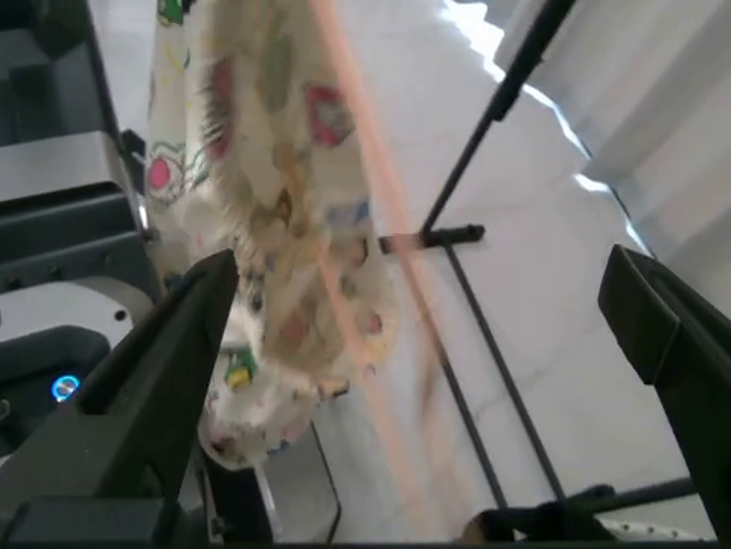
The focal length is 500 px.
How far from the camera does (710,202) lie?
4.080ft

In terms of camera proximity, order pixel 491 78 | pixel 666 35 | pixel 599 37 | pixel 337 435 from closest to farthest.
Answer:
pixel 337 435 → pixel 666 35 → pixel 599 37 → pixel 491 78

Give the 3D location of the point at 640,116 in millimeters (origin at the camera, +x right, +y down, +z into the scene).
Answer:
(801, -460, 1385)

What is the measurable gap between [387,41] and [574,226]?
0.92 meters

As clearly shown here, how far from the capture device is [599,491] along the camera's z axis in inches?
41.55

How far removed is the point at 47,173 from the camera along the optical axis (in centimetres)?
35.5

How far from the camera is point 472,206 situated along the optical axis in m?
1.44

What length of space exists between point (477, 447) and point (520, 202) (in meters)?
0.77

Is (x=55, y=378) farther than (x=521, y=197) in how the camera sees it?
No

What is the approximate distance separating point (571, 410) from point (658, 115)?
0.87 m

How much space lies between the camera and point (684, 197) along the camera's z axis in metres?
1.32

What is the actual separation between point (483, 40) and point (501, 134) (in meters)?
0.49

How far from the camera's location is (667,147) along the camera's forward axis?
53.35 inches

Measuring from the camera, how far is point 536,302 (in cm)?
131.6

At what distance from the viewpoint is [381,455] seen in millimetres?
1030

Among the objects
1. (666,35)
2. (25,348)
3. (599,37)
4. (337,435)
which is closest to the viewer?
(25,348)

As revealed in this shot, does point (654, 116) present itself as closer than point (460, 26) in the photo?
Yes

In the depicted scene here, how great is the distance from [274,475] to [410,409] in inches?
16.97

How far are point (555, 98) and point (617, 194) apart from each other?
42.8 centimetres

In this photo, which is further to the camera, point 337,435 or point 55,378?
point 337,435

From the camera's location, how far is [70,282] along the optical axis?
0.34 m

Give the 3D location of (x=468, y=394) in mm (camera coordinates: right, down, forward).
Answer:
(242, 280, 1138)

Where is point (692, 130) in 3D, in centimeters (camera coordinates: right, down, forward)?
(88.1, -38.9, 127.4)
